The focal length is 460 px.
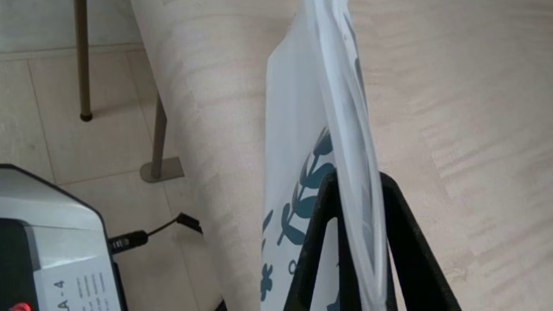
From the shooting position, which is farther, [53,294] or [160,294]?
[160,294]

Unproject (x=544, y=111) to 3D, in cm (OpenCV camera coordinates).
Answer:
(20.0, -3.3, 32.4)

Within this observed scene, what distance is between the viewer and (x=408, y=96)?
0.951 ft

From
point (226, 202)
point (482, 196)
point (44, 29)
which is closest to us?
point (226, 202)

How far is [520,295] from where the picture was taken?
0.25 metres

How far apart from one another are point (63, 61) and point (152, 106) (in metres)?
0.21

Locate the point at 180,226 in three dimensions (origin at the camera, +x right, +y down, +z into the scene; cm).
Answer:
(-20.2, 15.3, 98.4)

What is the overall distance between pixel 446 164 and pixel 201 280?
762 millimetres

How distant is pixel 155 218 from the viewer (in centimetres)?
97.7

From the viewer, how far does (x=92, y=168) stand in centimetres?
99.1

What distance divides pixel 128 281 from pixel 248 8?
76.8 cm

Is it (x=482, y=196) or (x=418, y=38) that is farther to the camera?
(x=418, y=38)

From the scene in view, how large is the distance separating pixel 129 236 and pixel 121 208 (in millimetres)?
226

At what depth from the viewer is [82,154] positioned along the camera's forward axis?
1.00 meters

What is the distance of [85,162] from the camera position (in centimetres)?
99.4

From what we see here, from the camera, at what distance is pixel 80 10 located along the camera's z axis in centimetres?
78.4

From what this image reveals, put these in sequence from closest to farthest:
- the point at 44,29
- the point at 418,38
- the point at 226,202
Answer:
the point at 226,202 < the point at 418,38 < the point at 44,29

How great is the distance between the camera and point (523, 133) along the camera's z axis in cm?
30.8

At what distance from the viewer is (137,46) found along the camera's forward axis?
1.14 m

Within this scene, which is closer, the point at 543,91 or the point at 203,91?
the point at 203,91

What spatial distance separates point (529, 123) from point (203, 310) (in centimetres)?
77.0

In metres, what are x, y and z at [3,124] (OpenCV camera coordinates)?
(-0.554, -0.060, 0.990)

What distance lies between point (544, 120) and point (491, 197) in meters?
0.09
